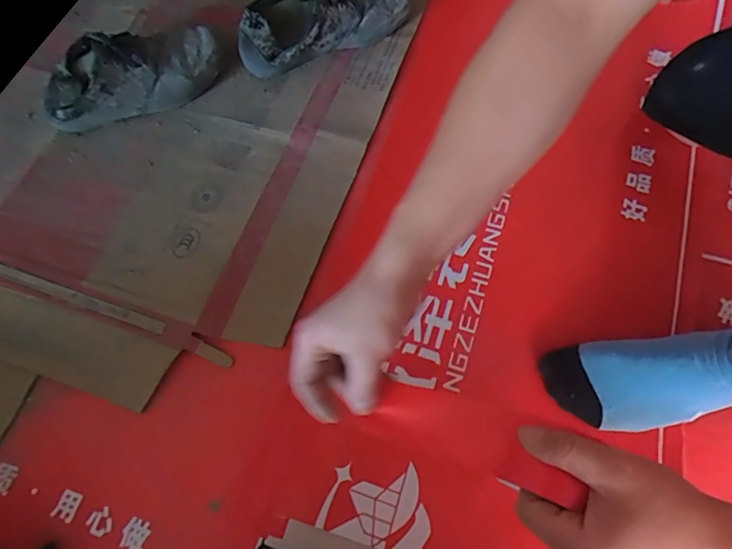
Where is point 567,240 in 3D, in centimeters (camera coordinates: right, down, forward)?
(24.5, -4.1, 54.7)

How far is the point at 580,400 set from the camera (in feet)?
1.52

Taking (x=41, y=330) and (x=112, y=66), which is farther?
(x=112, y=66)

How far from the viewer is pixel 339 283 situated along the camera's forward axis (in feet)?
1.82

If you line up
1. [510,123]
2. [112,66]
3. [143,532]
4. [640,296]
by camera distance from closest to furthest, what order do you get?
[510,123] → [143,532] → [640,296] → [112,66]

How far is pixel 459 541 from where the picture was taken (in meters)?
0.44

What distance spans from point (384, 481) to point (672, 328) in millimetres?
365

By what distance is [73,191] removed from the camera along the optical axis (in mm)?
589

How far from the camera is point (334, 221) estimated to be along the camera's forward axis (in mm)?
575

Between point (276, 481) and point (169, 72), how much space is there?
1.796 feet

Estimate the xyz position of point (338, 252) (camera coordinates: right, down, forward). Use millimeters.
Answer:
(-34, -27, 555)

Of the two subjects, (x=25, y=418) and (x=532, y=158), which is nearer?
(x=532, y=158)

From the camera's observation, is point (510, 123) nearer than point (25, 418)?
Yes

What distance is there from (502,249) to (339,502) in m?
0.34

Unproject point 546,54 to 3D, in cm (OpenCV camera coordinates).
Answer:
(12.4, -15.1, 30.9)

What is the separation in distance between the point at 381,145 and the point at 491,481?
42.9 cm

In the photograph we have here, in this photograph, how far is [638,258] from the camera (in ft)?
1.75

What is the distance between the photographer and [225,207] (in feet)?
1.92

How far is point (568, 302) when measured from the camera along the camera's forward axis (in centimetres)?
52.3

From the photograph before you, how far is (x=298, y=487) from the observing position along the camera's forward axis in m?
0.47

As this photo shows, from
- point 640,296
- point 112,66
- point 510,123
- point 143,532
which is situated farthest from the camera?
point 112,66

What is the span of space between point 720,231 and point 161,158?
718mm

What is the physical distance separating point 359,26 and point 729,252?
0.56m
